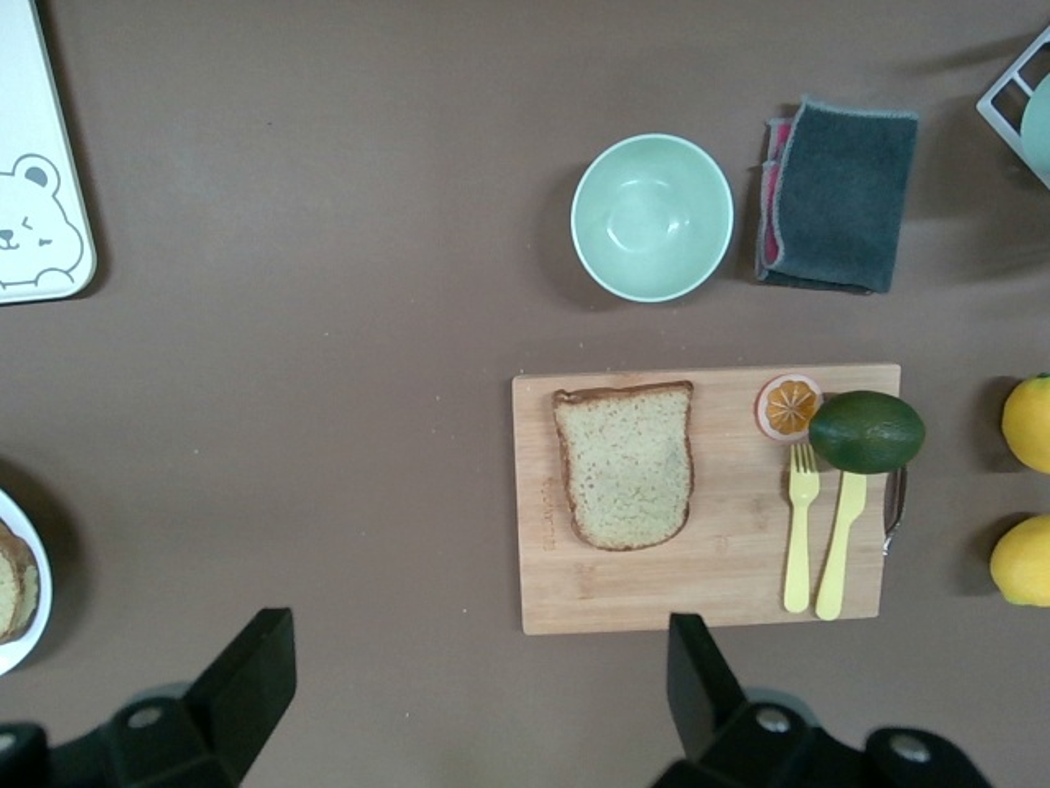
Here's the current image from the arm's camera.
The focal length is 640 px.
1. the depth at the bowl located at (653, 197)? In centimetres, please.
49.5
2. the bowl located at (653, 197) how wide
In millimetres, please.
118
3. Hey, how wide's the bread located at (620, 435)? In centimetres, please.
10.7
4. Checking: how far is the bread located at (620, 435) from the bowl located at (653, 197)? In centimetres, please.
19.1
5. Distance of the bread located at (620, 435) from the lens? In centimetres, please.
52.7
